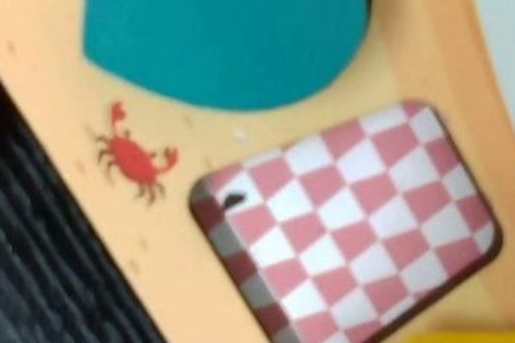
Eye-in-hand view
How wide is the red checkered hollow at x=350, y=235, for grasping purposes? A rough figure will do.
3 centimetres
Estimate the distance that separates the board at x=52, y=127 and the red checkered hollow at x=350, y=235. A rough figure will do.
4 centimetres
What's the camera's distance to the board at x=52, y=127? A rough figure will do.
11 centimetres
